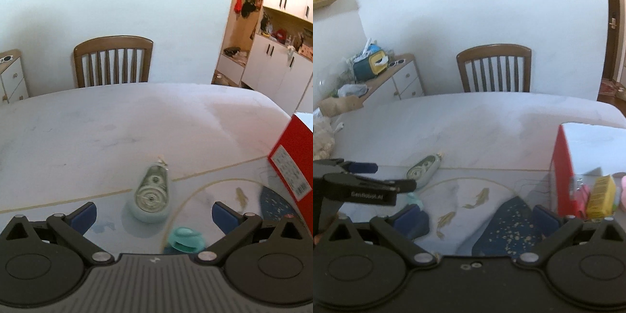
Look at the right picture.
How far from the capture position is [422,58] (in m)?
1.076

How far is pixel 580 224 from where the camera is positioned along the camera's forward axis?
0.073 meters

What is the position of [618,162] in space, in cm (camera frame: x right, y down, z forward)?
(26.2, 0.7, 23.5)

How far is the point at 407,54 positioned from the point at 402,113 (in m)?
0.792

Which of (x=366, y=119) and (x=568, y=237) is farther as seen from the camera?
(x=366, y=119)

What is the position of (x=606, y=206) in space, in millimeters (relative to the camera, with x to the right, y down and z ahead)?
(193, 70, 192)

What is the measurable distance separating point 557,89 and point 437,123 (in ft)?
3.271

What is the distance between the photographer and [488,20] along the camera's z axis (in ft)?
2.736

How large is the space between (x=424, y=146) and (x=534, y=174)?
9.76 inches

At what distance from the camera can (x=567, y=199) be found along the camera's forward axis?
16.7 cm

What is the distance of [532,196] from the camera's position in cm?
27.4

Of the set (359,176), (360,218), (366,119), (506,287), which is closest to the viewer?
(506,287)

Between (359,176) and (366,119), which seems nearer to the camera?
(359,176)

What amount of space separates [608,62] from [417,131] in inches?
120.54

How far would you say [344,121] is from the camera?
2.057 ft

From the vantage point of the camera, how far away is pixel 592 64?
2.839ft

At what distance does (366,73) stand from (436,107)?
0.681 m

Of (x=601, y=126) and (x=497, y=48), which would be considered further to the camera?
(x=497, y=48)

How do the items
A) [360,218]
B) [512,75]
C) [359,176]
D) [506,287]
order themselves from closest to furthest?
[506,287], [359,176], [360,218], [512,75]

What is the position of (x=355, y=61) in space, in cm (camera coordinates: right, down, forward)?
(-67.4, -56.8, 78.7)

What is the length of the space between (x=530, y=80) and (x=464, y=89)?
445 mm

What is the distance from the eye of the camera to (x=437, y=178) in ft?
1.096

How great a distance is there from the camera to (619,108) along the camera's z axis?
5.234 feet
